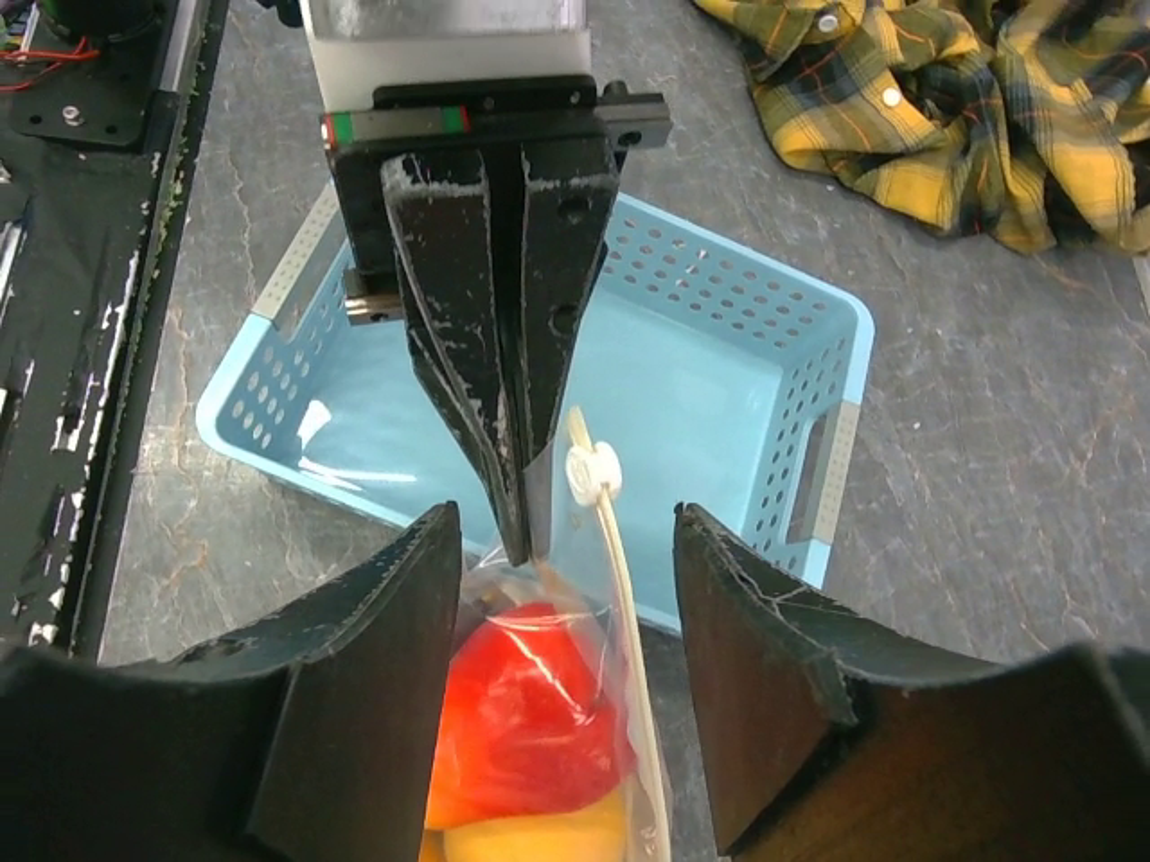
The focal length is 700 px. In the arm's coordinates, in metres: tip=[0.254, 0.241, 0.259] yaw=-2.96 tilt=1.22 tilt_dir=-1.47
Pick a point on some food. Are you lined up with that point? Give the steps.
Food: pixel (532, 735)
Going straight down, the gripper lands at: (522, 555)
Error right in the picture: about 0.007 m
Error up in the picture: about -0.051 m
Picture right, in the arm's axes = (cos(yaw), sin(yaw)) = (cos(-2.96), sin(-2.96)) = (-0.984, -0.181)
Picture up, in the arm's axes = (-sin(yaw), cos(yaw)) = (0.181, -0.984)
Move = error right * picture right + error up * picture up = 0.007 * (-0.984, -0.181) + (-0.051) * (0.181, -0.984) = (-0.016, 0.049) m
Goal = tip + move = (0.254, 0.241) + (-0.016, 0.049) = (0.238, 0.290) m
Length of the move = sqrt((-0.016)^2 + 0.049^2) = 0.052 m
Lined up (within 0.02 m)? 0.052 >= 0.02, so no
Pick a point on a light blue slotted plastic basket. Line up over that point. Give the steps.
Light blue slotted plastic basket: pixel (721, 363)
Going straight down, the gripper lands at: (522, 555)
Error right in the picture: about 0.155 m
Error up in the picture: about 0.157 m
Picture right, in the arm's axes = (cos(yaw), sin(yaw)) = (cos(-2.96), sin(-2.96)) = (-0.984, -0.181)
Picture up, in the arm's axes = (-sin(yaw), cos(yaw)) = (0.181, -0.984)
Move = error right * picture right + error up * picture up = 0.155 * (-0.984, -0.181) + 0.157 * (0.181, -0.984) = (-0.124, -0.183) m
Goal = tip + move = (0.254, 0.241) + (-0.124, -0.183) = (0.130, 0.058) m
Length of the move = sqrt((-0.124)^2 + (-0.183)^2) = 0.221 m
Already lined up (within 0.02 m)? 0.221 >= 0.02, so no
